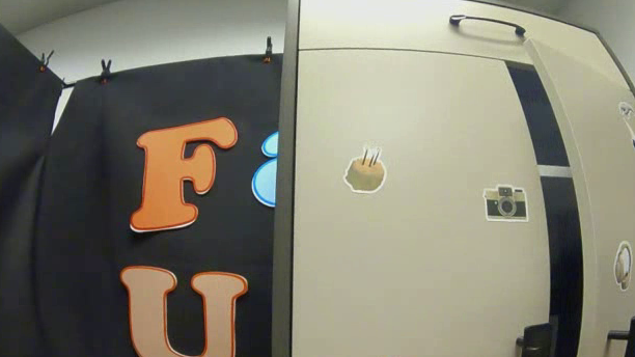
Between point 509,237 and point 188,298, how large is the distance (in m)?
0.665

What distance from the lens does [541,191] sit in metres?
0.285

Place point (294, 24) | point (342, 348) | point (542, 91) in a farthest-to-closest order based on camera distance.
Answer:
point (294, 24)
point (542, 91)
point (342, 348)

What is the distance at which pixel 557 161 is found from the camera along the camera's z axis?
29.5 cm

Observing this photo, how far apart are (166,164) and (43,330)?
582 mm

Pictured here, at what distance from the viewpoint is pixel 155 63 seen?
3.151 ft

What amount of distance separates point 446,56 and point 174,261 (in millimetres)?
705

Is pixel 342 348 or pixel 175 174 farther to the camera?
pixel 175 174

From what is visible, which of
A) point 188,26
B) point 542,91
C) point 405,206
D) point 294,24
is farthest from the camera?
point 188,26

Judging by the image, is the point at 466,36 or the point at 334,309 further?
the point at 466,36

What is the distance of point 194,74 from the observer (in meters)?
0.902

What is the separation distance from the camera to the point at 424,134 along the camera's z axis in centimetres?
31.9

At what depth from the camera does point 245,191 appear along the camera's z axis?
75.5 cm

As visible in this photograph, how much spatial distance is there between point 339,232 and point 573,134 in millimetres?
291

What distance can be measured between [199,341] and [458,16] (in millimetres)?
858

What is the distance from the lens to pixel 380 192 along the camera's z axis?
29.9 centimetres

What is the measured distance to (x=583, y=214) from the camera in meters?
0.251

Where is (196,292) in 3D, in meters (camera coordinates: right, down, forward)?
(-0.272, 0.286, 0.669)

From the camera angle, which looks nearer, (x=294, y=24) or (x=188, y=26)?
(x=294, y=24)

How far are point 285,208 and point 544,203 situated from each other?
0.855ft

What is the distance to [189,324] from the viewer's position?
2.113ft

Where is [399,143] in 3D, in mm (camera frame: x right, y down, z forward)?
(81, -40, 317)

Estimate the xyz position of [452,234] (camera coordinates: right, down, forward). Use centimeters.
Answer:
(12.4, 5.4, 27.9)
